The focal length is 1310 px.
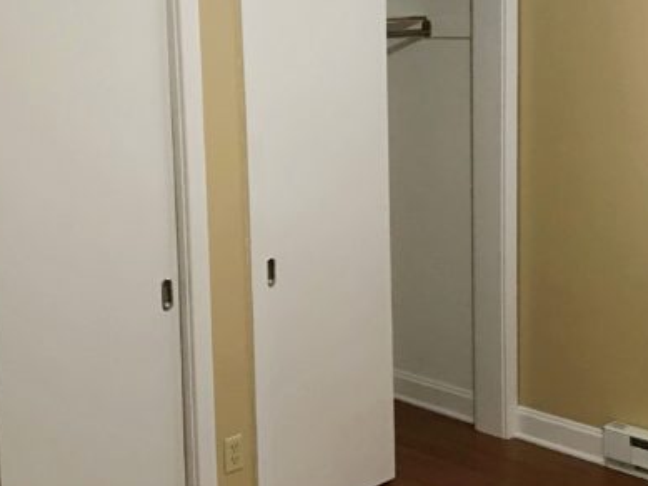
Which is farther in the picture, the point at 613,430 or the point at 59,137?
the point at 613,430

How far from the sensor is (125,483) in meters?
3.76

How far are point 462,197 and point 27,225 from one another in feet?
6.53

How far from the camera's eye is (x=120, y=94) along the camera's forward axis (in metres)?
3.57

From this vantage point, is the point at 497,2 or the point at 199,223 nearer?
the point at 199,223

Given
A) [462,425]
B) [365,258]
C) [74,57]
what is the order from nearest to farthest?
[74,57], [365,258], [462,425]

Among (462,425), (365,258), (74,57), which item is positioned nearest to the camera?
(74,57)

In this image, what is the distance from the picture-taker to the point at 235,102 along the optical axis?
3.83 m

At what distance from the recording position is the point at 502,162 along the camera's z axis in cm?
470

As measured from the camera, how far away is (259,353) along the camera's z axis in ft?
13.1

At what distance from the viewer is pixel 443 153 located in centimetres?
499

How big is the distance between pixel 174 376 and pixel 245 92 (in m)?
0.85

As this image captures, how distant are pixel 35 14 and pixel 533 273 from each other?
2177 mm

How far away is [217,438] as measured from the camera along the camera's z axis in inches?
155

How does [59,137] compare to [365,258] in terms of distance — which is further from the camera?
[365,258]

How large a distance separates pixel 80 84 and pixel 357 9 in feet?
3.45

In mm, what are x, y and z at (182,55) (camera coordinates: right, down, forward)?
(-390, -518, 3645)

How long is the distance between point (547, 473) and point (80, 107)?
2132 mm

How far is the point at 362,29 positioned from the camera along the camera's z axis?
13.7 ft

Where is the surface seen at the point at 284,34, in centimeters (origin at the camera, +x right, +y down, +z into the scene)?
(-12, -63, 395)

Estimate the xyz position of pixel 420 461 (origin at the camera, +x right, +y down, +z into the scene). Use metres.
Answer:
(0.35, 0.79, 4.74)

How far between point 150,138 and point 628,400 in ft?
6.44

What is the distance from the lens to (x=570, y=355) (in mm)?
4707
